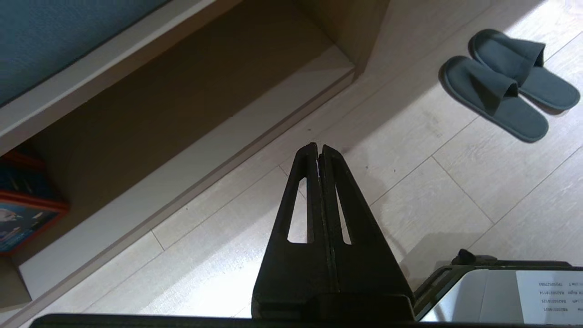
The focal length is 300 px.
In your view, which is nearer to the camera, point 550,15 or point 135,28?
point 135,28

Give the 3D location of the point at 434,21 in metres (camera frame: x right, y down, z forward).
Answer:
(0.364, -0.372, 0.759)

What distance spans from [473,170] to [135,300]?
2.565ft

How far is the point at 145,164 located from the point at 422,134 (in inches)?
24.08

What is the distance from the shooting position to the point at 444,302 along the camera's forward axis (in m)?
0.371

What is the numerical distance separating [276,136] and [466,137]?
1.443 feet

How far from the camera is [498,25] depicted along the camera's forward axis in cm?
75.4

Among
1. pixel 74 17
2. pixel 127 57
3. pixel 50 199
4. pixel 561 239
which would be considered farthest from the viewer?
pixel 561 239

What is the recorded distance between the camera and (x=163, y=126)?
618 millimetres

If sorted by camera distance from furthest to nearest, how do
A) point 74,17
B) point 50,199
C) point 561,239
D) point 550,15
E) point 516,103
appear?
1. point 550,15
2. point 516,103
3. point 561,239
4. point 50,199
5. point 74,17

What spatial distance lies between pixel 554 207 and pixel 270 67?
69.1 cm

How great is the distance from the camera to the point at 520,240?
2.052 ft

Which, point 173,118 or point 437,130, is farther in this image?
point 437,130

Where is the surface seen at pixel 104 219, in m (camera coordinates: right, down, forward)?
(-0.367, 0.106, 0.575)

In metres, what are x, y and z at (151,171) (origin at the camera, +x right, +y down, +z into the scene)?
(-0.284, 0.012, 0.596)

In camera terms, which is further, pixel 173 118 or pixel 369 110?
pixel 369 110

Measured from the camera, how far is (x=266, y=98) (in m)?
0.631

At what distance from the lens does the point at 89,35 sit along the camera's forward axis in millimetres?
248

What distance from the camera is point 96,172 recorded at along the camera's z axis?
23.48 inches

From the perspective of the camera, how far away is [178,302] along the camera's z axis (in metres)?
0.604

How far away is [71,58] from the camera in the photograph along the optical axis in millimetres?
253

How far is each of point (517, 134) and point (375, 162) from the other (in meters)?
0.338

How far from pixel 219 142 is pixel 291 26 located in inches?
12.28
